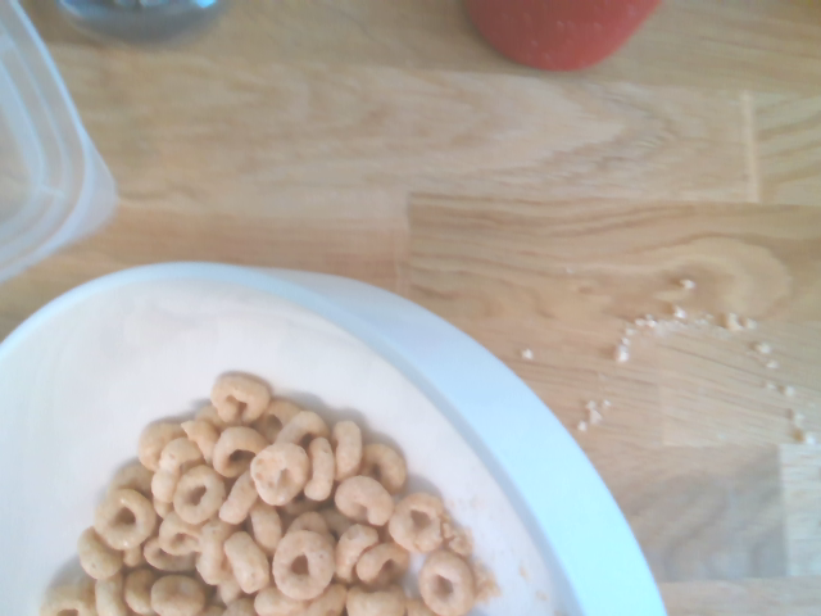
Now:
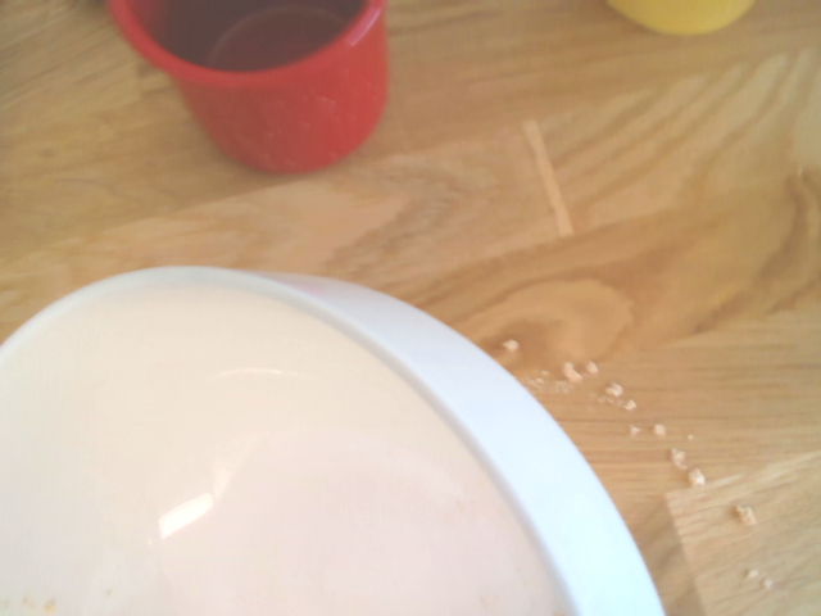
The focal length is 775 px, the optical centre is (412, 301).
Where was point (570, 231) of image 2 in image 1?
[756, 200]
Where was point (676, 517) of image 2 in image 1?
[783, 466]
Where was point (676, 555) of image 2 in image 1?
[775, 495]
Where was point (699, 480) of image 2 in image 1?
[809, 441]
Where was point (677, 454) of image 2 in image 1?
[798, 415]
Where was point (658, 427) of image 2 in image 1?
[789, 389]
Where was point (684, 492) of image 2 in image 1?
[794, 447]
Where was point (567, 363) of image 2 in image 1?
[731, 314]
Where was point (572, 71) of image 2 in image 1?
[790, 59]
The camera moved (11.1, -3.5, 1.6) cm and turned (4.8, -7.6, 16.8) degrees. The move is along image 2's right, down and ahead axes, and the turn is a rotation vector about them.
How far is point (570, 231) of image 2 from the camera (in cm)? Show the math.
Match in image 1: (756, 200)
Lens distortion: small
With the camera's turn undone = (756, 200) rotated by (-4.8, 7.6, -16.8) degrees = (842, 145)
Disparity in x = 842 − 570 = 272 px
Pixels from centre = 842 − 412 = 430 px
Depth = (focal length × move right − pixels from centre × move ahead) ÷ disparity = (775 × 11.1 − 430 × 1.6) ÷ 272 = (8602.5 − 688) ÷ 272 = 7914.5 ÷ 272 = 29.1 cm
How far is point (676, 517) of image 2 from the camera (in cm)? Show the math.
Match in image 1: (783, 466)
Lens distortion: small
With the camera's turn undone = (783, 466) rotated by (-4.8, 7.6, -16.8) degrees = (971, 408)
Disparity in x = 971 − 676 = 295 px
Pixels from centre = 971 − 412 = 559 px
Depth = (focal length × move right − pixels from centre × move ahead) ÷ disparity = (775 × 11.1 − 559 × 1.6) ÷ 295 = (8602.5 − 894.4) ÷ 295 = 7708.1 ÷ 295 = 26.1 cm
